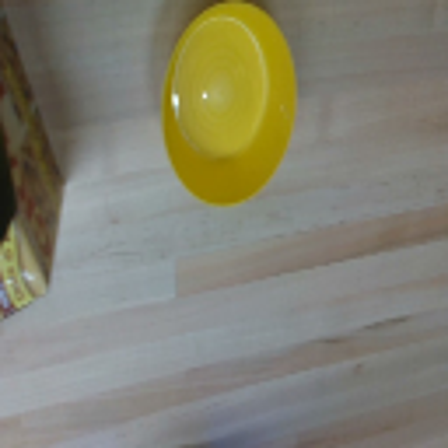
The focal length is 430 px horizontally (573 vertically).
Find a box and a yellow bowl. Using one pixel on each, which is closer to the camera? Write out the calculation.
Box: at (33, 187), depth ≈ 30.6 cm
Yellow bowl: at (232, 92), depth ≈ 39.8 cm
Depths: 30.6 < 39.8
Closer: box
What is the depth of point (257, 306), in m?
0.487
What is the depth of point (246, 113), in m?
0.407
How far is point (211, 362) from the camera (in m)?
0.496
